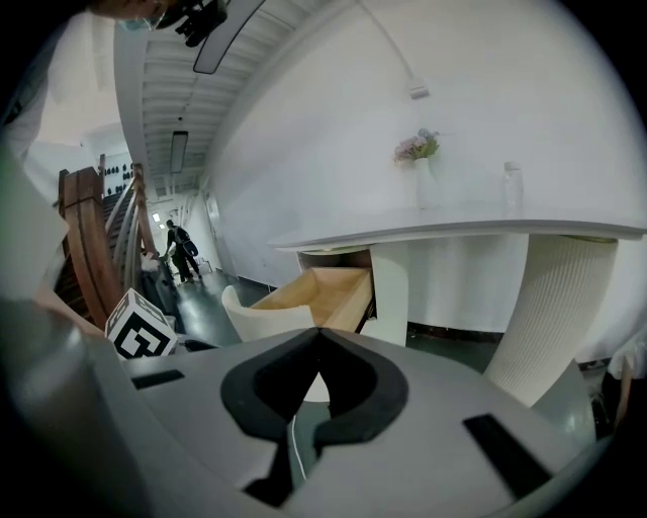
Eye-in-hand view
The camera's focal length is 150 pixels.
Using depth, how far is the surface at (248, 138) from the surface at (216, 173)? 4.3 ft
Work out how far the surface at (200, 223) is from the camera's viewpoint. 12.6 ft
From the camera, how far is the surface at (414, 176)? 2.0 ft
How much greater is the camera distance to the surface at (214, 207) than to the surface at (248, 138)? 4.2 ft
